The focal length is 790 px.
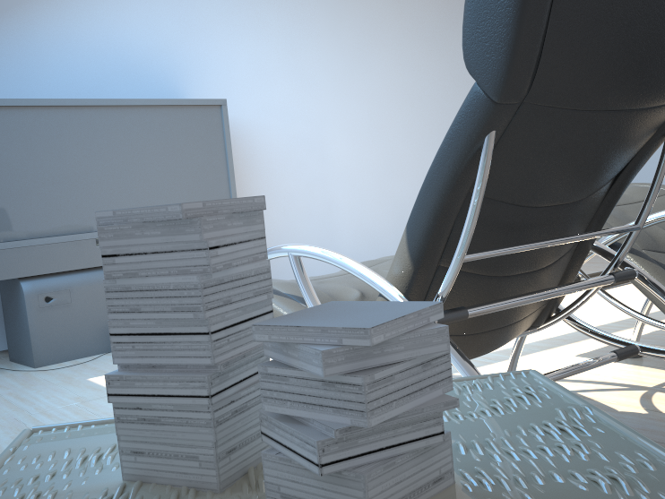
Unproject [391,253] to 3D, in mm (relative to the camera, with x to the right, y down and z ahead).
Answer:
(477, 37, 6462)

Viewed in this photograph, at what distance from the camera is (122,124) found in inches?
184

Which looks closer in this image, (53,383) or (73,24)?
(53,383)

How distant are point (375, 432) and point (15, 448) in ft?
1.82

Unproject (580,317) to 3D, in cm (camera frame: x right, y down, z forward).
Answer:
(132, 36, 424)

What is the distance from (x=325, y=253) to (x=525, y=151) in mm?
541

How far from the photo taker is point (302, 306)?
87.2 inches

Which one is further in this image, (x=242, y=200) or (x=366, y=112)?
(x=366, y=112)

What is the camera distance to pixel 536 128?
1594mm

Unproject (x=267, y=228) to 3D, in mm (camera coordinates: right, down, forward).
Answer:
(-472, -149, 5780)

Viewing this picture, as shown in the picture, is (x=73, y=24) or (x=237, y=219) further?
(x=73, y=24)

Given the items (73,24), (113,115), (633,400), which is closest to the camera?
(633,400)

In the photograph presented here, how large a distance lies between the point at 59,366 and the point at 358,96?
3.20 metres

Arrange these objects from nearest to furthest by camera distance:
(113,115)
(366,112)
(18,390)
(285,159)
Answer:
(18,390) → (113,115) → (285,159) → (366,112)

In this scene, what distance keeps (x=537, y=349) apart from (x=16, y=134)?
291 cm

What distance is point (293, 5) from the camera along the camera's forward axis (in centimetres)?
590

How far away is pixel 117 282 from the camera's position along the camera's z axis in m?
0.84

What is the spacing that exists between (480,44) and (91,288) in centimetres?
347

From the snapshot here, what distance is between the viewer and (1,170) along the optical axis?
4208mm

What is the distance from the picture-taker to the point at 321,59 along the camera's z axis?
605 cm

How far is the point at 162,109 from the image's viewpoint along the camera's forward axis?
190 inches

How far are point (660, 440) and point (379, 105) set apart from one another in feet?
14.7

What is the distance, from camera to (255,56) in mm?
5717
